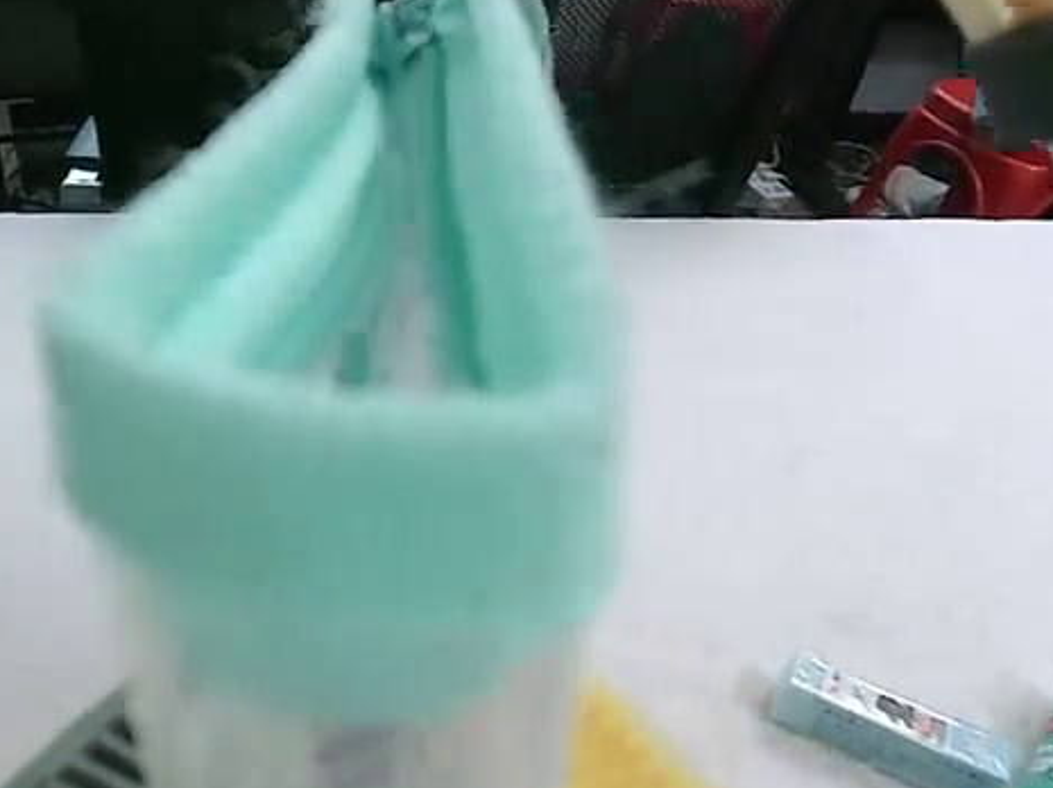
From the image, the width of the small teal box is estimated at 21 mm.
